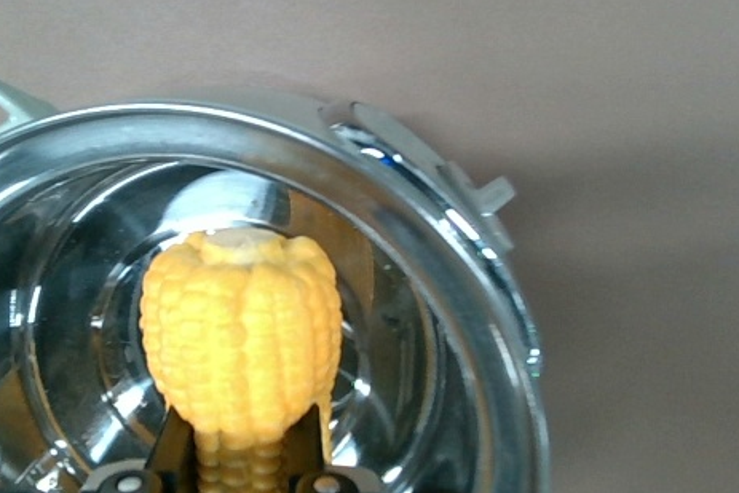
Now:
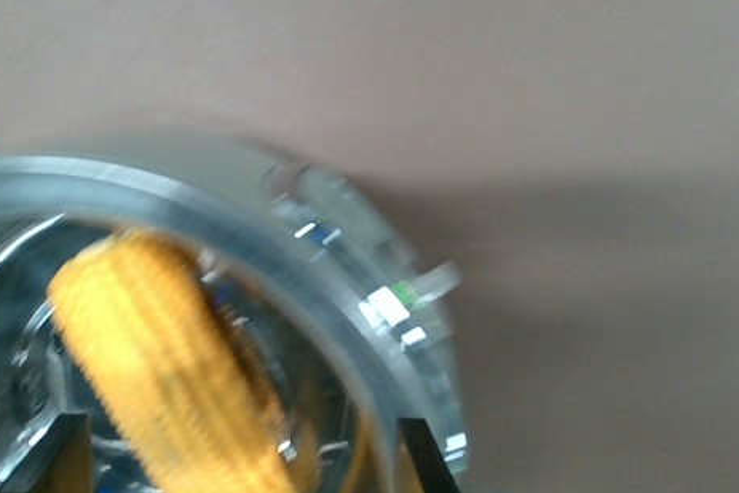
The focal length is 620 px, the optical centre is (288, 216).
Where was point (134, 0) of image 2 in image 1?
out of view
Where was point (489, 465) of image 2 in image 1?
[559, 393]
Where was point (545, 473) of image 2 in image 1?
[617, 396]
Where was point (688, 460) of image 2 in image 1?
out of view
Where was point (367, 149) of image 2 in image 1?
[409, 91]
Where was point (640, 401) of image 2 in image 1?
[708, 315]
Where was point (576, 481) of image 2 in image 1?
[650, 401]
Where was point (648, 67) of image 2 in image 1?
out of view
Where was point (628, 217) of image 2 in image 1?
[677, 130]
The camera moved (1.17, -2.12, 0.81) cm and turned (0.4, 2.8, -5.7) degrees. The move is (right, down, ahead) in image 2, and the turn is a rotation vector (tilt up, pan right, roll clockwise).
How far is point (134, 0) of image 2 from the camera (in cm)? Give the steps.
In image 1: out of view, so can't triangulate
Depth by eye ~ 29.1 cm
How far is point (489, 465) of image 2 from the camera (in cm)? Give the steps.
In image 1: (559, 393)
Lens distortion: small
Corrected for the turn = (559, 393) rotated by (-0.4, -2.8, 5.7) degrees = (506, 418)
Shift in y = 418 - 465 = -47 px
Pixels from centre = 418 - 216 = 202 px
Depth = (focal length * move down - pixels from centre * move ahead) / shift = (620 * (-2.12) - 202 * 0.81) / (-47) = (-1314.4 - 163.62) / (-47) = -1478.02 / (-47) = 31.4 cm
